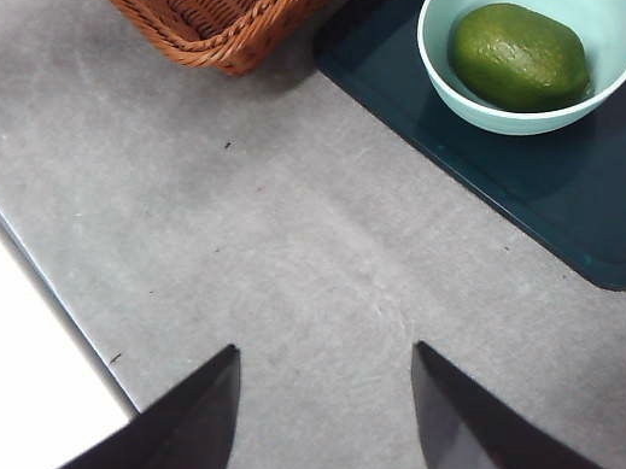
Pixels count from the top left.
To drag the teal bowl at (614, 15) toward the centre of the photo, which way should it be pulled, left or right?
Left.

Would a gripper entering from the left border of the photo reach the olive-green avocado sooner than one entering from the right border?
No.

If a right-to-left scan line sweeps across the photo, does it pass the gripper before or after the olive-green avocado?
After.

